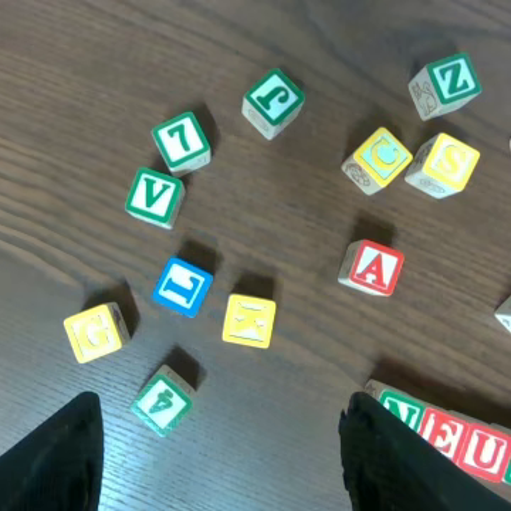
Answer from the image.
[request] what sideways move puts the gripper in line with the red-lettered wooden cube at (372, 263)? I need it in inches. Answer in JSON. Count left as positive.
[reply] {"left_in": -3.9}
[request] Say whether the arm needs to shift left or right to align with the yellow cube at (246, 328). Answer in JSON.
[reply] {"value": "right"}
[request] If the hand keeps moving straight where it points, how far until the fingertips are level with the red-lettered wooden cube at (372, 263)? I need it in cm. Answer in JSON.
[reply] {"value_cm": 19.3}
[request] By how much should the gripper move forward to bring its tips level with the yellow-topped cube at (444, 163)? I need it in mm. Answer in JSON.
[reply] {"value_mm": 224}
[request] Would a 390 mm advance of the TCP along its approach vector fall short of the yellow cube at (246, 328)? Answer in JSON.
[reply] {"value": false}
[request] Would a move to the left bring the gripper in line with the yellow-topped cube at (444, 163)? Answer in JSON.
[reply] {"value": false}
